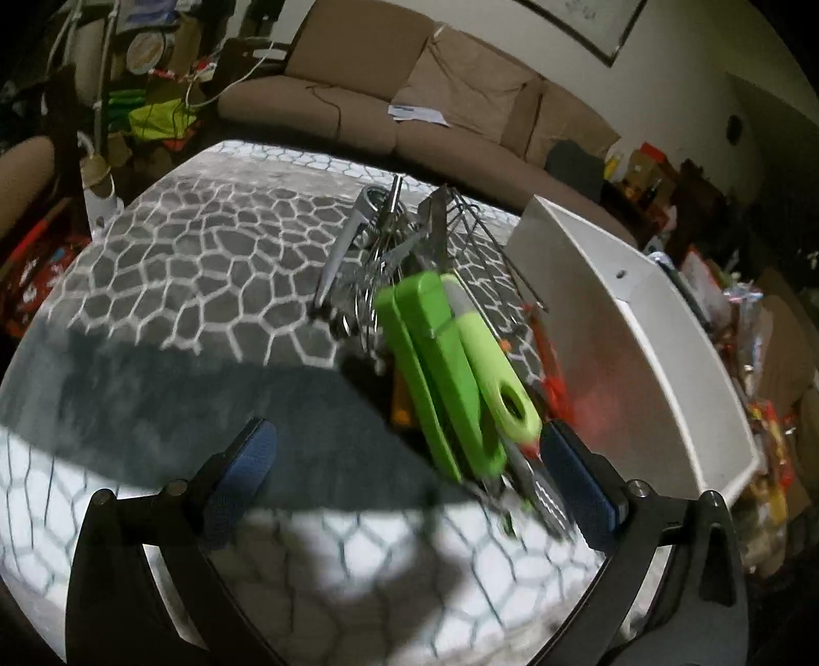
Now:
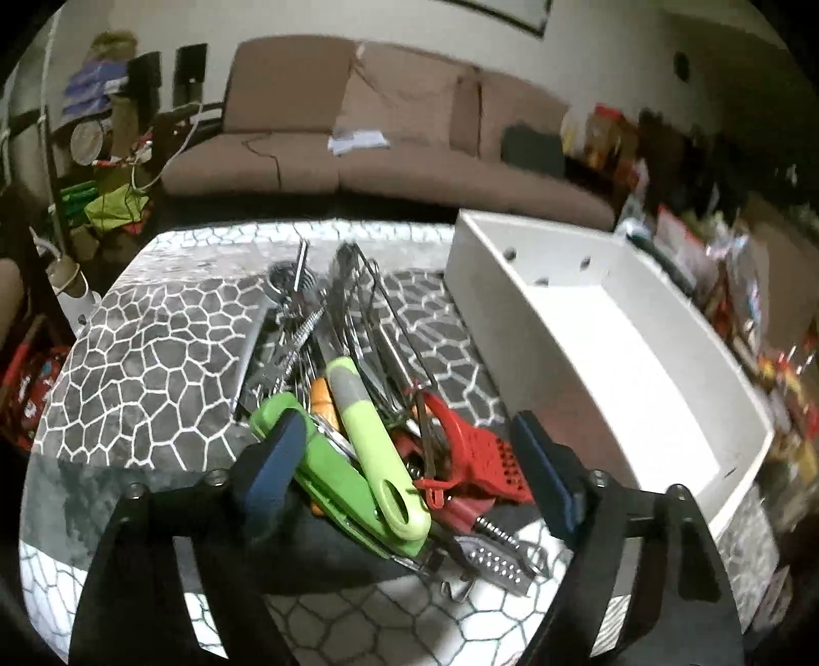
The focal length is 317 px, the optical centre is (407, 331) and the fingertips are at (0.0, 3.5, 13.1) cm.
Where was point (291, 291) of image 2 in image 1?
[385, 213]
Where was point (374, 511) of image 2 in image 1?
[478, 415]
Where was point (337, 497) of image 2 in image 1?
[449, 394]
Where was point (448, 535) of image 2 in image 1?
[521, 461]
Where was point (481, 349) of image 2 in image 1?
[535, 316]
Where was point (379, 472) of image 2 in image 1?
[496, 374]
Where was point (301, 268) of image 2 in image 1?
[396, 196]
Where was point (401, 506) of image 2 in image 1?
[514, 410]
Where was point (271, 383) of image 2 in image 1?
[368, 284]
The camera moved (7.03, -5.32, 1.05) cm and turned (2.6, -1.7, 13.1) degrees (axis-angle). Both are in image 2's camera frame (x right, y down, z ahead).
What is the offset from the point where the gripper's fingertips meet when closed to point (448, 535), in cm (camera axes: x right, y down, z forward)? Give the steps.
Match in image 1: (521, 461)
Lens distortion: too large to triangulate
Depth ≈ 16.4 cm
Right of the camera ≈ 2.5 cm
Down from the camera ≈ 12.6 cm
From the fingertips = (right, down, depth) - fingertips = (2.5, 12.6, 16.4) - (0.0, 3.5, 13.1) = (2.5, 9.1, 3.3) cm
Between the fingers? no
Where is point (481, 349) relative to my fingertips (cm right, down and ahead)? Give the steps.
Match in image 1: (535, 316)
Lens distortion: too large to triangulate
Depth ≈ 32.1 cm
Right of the camera = (x - centre x) * depth / focal length = (481 - 407) * 32.1 / 317 = 7.5 cm
Down from the camera = (y - centre y) * depth / focal length = (349 - 331) * 32.1 / 317 = 1.8 cm
From the fingertips = (right, down, depth) - fingertips = (7.5, 1.8, 32.1) - (0.0, 3.5, 13.1) = (7.5, -1.7, 19.0) cm
Between the fingers? no
